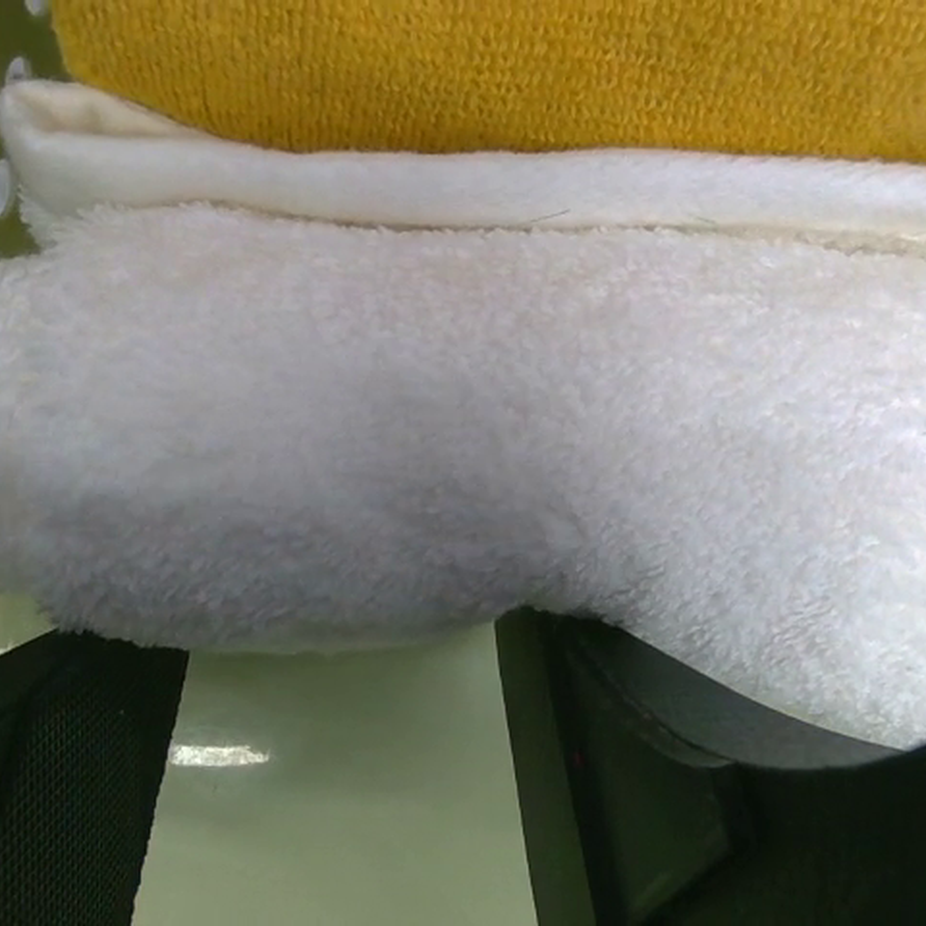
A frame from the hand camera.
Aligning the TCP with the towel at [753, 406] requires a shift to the right.
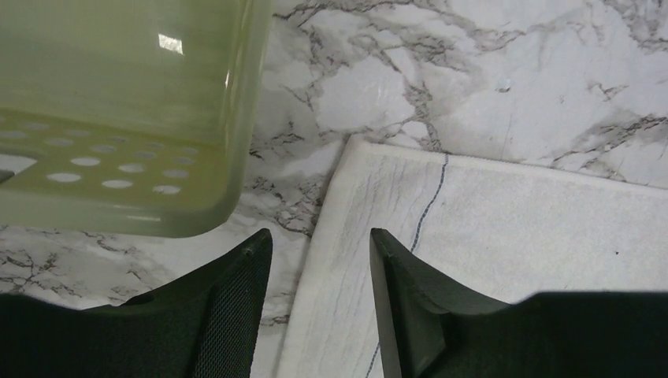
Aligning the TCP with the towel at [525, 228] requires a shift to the right.
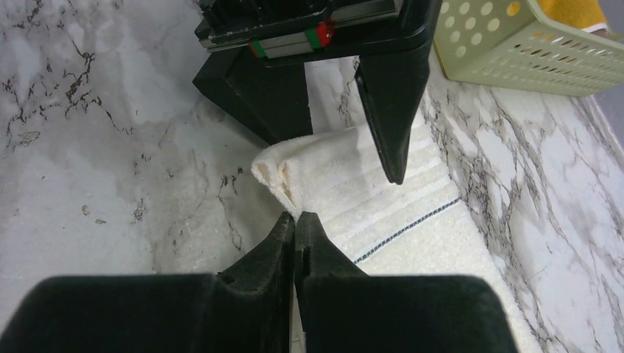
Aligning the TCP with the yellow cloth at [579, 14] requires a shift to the right.
